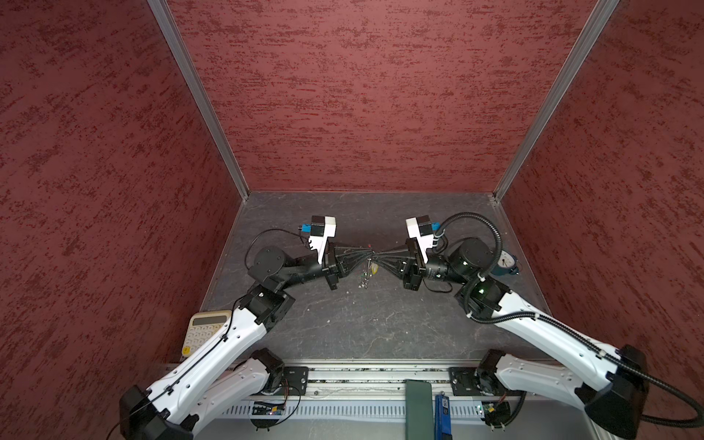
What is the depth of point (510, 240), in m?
1.115
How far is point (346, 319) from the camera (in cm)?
87.3
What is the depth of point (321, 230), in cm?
49.5
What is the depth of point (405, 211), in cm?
118.2
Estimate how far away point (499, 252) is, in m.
0.428
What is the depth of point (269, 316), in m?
0.503
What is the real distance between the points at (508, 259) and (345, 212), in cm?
66.3
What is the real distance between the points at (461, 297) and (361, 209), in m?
0.699
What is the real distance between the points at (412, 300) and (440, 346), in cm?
16.0
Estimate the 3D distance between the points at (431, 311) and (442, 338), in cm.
9.0
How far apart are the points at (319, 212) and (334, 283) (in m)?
0.676
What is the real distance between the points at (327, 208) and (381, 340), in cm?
59.3
